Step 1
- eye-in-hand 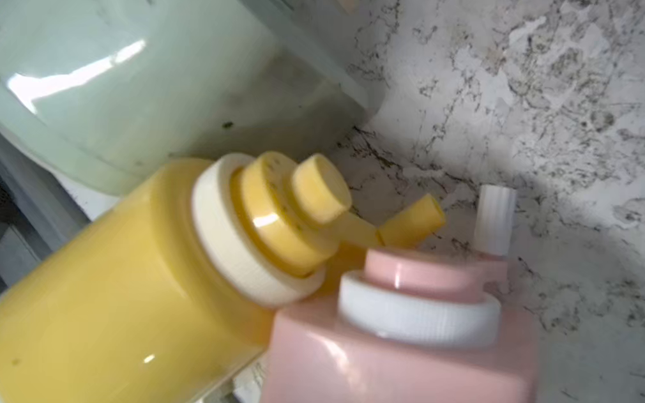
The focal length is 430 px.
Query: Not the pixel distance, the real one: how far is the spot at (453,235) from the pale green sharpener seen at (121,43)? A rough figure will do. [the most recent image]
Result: 0.11 m
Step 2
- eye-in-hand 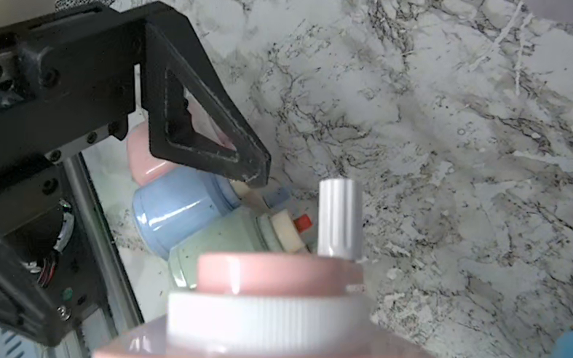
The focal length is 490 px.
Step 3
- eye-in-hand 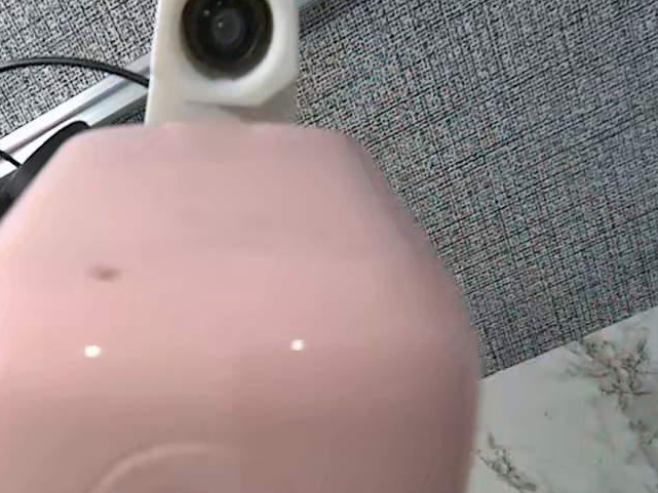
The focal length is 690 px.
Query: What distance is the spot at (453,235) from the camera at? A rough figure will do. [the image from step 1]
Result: 0.15 m
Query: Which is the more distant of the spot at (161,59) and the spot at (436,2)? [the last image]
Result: The spot at (436,2)
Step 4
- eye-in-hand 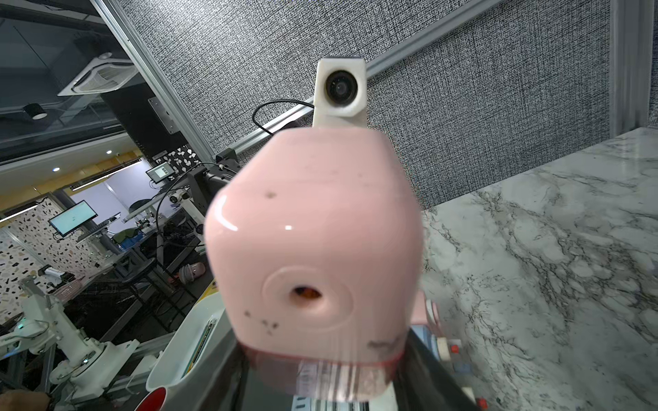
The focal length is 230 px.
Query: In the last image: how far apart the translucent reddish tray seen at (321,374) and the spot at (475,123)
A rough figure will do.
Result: 0.74 m
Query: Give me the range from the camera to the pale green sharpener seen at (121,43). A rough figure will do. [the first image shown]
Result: 0.10 m
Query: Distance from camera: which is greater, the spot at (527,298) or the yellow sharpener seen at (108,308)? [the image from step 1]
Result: The spot at (527,298)
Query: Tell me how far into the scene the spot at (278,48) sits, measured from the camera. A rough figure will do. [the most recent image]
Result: 0.59 m
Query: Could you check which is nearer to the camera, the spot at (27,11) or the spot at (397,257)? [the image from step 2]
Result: The spot at (27,11)
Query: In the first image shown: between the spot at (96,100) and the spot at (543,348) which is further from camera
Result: The spot at (543,348)
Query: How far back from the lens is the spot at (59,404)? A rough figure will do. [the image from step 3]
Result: 0.05 m
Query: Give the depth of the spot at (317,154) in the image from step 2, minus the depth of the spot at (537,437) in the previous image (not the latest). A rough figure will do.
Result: -0.22 m
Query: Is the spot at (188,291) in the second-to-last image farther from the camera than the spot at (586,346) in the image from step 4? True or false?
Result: False
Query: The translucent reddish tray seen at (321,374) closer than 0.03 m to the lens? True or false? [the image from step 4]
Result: False
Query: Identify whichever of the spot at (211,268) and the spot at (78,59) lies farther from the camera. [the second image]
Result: The spot at (78,59)
